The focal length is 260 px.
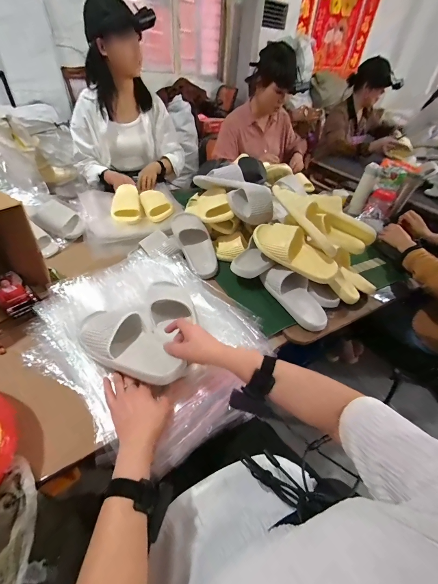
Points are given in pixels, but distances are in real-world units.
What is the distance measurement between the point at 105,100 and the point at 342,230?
1.136 meters

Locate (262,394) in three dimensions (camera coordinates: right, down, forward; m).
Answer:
(0.071, 0.167, 0.421)

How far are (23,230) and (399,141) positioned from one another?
2.206 meters

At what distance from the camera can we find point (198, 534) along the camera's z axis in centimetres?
45.2

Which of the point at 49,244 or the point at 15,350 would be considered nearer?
the point at 15,350

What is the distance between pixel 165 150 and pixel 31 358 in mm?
1211

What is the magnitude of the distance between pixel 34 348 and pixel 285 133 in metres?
1.818

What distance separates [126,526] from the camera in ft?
1.077

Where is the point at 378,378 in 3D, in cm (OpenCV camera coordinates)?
(89.0, 48.5, 145.6)

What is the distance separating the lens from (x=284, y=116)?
165.5cm

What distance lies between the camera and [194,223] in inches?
34.43

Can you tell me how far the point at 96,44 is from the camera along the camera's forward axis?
1014mm

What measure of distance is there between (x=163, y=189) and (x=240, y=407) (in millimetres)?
1039

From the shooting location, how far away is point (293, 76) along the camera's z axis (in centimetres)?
127.6

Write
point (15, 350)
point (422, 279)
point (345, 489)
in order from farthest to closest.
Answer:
point (422, 279)
point (15, 350)
point (345, 489)

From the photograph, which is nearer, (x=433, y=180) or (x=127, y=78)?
(x=127, y=78)

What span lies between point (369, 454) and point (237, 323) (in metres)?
0.360

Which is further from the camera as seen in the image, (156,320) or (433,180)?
(433,180)

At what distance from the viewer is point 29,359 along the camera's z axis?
528 mm

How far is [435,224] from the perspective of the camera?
1.287 m

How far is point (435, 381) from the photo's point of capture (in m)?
1.306

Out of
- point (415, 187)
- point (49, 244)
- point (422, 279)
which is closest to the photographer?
point (49, 244)

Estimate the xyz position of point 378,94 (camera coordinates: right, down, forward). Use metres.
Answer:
(1.211, -1.502, 1.983)
